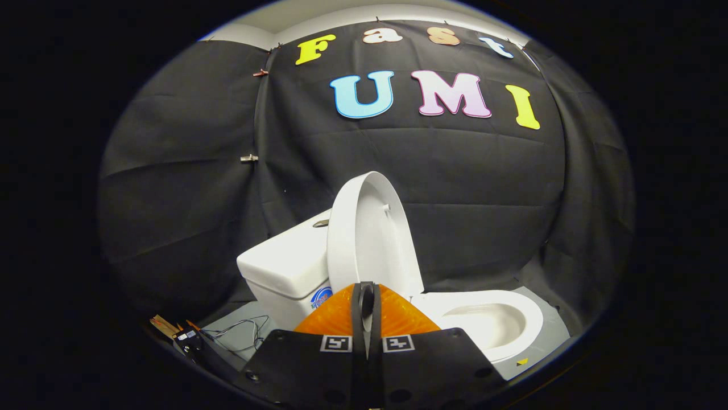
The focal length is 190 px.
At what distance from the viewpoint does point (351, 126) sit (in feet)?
2.53

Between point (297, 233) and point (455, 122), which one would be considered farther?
point (455, 122)

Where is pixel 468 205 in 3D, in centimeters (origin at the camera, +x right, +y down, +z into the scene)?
(45.1, -3.8, 75.5)

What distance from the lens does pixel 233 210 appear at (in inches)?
30.55

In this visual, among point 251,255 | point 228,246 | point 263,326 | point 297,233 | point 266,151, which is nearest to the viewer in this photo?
point 251,255

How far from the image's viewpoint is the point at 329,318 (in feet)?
0.30

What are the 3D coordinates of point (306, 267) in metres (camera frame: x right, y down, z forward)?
(-0.060, 0.060, 0.165)

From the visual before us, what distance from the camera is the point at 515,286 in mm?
753

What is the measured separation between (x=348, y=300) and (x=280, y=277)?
0.08 meters

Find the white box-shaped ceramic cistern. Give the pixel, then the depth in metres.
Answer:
(284, 265), 0.164 metres

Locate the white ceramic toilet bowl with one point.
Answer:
(515, 333)

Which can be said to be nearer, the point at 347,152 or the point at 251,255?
the point at 251,255

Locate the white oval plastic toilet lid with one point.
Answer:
(369,233)

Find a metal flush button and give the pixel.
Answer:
[321, 223]

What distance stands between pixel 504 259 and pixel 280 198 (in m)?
1.28

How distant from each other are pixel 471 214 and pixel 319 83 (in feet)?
3.56

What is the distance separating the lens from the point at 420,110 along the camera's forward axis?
2.318 ft

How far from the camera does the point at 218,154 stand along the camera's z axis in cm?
65.9

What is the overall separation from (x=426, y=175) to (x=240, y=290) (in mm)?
1193

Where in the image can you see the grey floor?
(546, 327)

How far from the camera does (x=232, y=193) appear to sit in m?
0.76

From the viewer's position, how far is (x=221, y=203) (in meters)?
0.71
